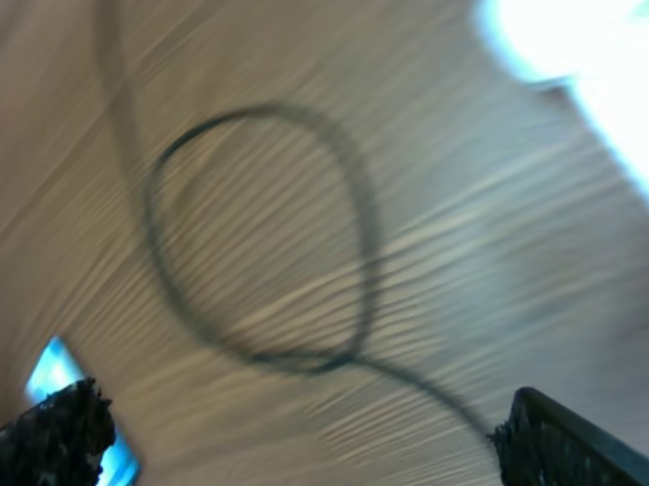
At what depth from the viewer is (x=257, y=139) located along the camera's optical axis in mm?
331

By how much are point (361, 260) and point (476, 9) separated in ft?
0.50

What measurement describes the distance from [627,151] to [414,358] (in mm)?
158

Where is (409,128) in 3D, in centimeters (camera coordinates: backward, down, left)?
(-27.7, -6.5, -4.9)

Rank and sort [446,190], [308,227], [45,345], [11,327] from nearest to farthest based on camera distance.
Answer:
[446,190] → [308,227] → [45,345] → [11,327]

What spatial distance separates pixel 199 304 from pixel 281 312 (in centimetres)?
7.8

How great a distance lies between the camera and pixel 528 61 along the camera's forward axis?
0.20 meters

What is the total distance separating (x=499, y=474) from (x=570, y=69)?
0.712 ft

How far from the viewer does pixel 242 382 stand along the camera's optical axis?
14.35 inches

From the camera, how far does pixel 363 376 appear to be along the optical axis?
312mm

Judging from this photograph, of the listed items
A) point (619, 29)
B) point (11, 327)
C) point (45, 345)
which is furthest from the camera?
point (11, 327)

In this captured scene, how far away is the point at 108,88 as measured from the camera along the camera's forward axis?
1.314 ft

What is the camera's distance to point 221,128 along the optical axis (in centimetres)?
34.6

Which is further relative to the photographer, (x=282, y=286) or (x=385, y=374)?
(x=282, y=286)

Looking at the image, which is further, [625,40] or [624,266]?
[624,266]

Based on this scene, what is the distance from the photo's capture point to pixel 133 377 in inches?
16.83

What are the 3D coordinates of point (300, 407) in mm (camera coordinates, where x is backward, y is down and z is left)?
(-340, 115, 17)

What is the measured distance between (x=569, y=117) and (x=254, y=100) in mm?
194

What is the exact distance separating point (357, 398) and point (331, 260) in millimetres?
92

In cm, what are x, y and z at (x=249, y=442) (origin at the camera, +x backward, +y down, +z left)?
(-36.8, 15.1, 5.7)

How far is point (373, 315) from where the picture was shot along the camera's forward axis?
303 millimetres

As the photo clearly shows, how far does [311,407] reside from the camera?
1.101 feet

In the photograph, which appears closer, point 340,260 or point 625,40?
point 625,40
